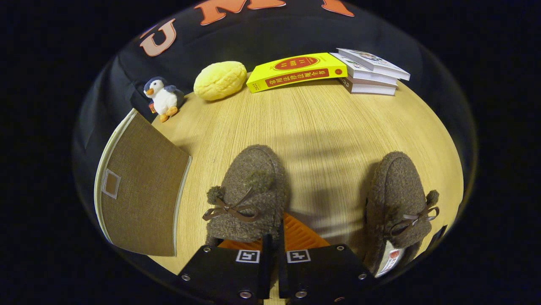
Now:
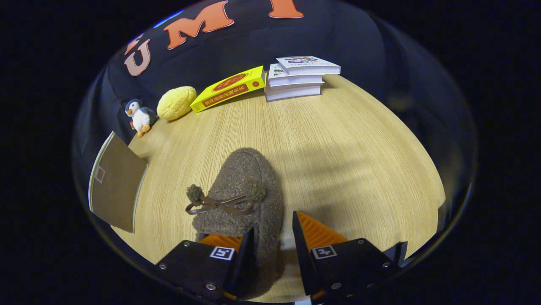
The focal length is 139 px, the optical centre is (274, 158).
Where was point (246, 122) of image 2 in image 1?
[342, 113]
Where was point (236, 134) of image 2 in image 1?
[338, 127]
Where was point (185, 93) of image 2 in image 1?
[237, 68]
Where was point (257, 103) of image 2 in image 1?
[339, 92]
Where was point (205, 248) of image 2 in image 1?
on the gripper
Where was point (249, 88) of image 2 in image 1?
[330, 74]
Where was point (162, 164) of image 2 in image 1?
[218, 160]
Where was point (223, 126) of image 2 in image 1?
[313, 115]
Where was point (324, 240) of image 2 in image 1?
on the gripper
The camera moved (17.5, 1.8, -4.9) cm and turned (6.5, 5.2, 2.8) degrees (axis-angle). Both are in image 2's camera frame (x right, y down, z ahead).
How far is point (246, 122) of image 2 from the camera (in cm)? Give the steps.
Match in image 1: (342, 113)
Lens distortion: too large to triangulate
Depth by eye ≈ 31.3 cm
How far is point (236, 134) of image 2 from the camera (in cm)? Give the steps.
Match in image 1: (338, 127)
Lens distortion: too large to triangulate
Depth by eye ≈ 29.2 cm
